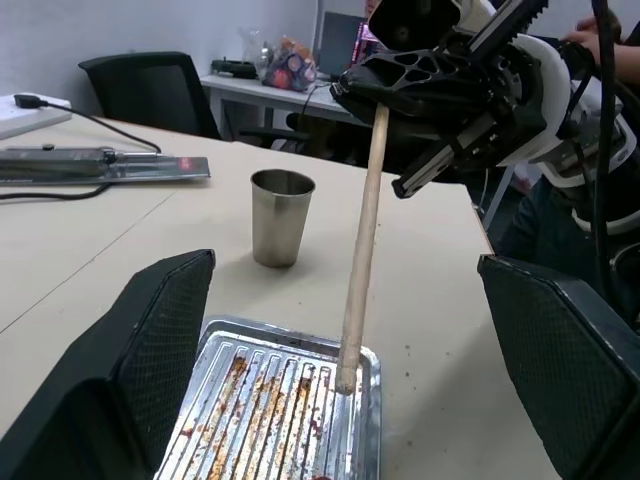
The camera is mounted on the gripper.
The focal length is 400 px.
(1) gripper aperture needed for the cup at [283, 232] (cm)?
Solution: I'd estimate 5.2 centimetres.
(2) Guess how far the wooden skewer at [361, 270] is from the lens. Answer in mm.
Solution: 117 millimetres.
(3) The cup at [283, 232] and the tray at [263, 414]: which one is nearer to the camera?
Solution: It's the tray.
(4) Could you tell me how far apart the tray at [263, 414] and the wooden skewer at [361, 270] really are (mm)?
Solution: About 175 millimetres.
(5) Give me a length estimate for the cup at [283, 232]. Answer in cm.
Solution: It's about 10.2 centimetres long.
